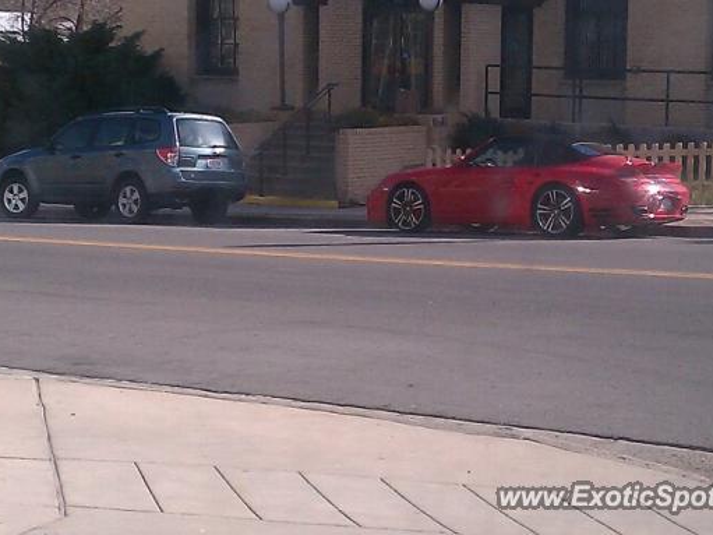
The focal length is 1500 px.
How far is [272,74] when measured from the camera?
3411 cm

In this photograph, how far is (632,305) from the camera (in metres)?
13.7

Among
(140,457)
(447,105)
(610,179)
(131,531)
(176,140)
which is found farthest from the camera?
(447,105)

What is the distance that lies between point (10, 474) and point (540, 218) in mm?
13384

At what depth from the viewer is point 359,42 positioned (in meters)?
33.1

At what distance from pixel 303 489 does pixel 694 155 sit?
17901 mm

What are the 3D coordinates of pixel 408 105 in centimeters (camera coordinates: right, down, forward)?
(109, -343, 3183)

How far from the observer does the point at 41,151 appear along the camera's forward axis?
2546 centimetres

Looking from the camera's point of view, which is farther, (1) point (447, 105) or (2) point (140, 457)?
(1) point (447, 105)

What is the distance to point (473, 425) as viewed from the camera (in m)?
9.46

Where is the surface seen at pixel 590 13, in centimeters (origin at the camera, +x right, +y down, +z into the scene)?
(481, -522, 3078)

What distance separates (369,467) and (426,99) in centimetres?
2410

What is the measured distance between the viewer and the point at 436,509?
7610 millimetres

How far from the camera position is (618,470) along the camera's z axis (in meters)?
8.40

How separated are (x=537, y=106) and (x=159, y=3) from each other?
9962 mm

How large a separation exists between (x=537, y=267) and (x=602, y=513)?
886cm

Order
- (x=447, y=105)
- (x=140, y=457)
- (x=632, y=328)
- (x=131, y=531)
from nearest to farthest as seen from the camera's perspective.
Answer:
(x=131, y=531)
(x=140, y=457)
(x=632, y=328)
(x=447, y=105)

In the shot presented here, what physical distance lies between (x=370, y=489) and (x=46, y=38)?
26.6 meters

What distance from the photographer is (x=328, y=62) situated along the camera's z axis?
33.2m

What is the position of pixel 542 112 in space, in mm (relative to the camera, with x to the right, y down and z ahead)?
(3883, -3241, 31379)

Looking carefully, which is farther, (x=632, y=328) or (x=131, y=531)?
(x=632, y=328)

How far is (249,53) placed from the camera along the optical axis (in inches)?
1362

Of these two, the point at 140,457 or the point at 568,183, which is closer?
the point at 140,457
